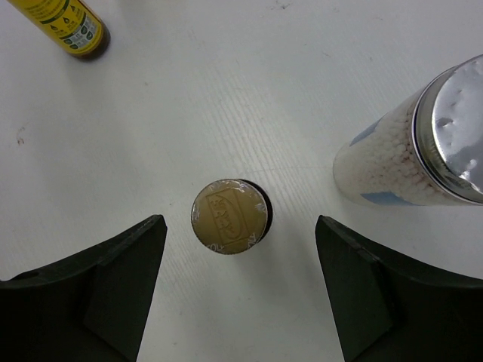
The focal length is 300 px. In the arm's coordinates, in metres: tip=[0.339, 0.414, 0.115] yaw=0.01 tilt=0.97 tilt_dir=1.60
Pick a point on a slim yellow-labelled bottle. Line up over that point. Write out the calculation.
Slim yellow-labelled bottle: pixel (69, 23)
Where the gripper would land: (238, 221)
Offset right in the picture ≈ -0.134 m
Offset up in the picture ≈ 0.151 m
Picture right, in the arm's axes = (cos(yaw), sin(yaw)) = (cos(0.01), sin(0.01)) = (1.000, 0.010)
Picture up, in the arm's axes = (-sin(yaw), cos(yaw)) = (-0.010, 1.000)
Move = offset right × picture right + offset up × picture up = -0.134 × (1.000, 0.010) + 0.151 × (-0.010, 1.000) = (-0.136, 0.150) m
New position = tip + move = (0.339, 0.414) + (-0.136, 0.150) = (0.203, 0.564) m
Length of the move = √((-0.136)² + 0.150²) = 0.202 m
Lined up already (within 0.02 m)? 0.202 ≥ 0.02, so no
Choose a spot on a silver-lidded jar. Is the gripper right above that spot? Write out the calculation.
Silver-lidded jar: pixel (418, 156)
Where the gripper would land: (238, 221)
Offset right in the picture ≈ 0.075 m
Offset up in the picture ≈ 0.026 m
Picture right, in the arm's axes = (cos(yaw), sin(yaw)) = (cos(0.01), sin(0.01)) = (1.000, 0.010)
Picture up, in the arm's axes = (-sin(yaw), cos(yaw)) = (-0.010, 1.000)
Move = offset right × picture right + offset up × picture up = 0.075 × (1.000, 0.010) + 0.026 × (-0.010, 1.000) = (0.075, 0.027) m
New position = tip + move = (0.339, 0.414) + (0.075, 0.027) = (0.414, 0.441) m
Length of the move = √(0.075² + 0.027²) = 0.080 m
Lined up (within 0.02 m)? 0.080 ≥ 0.02, so no
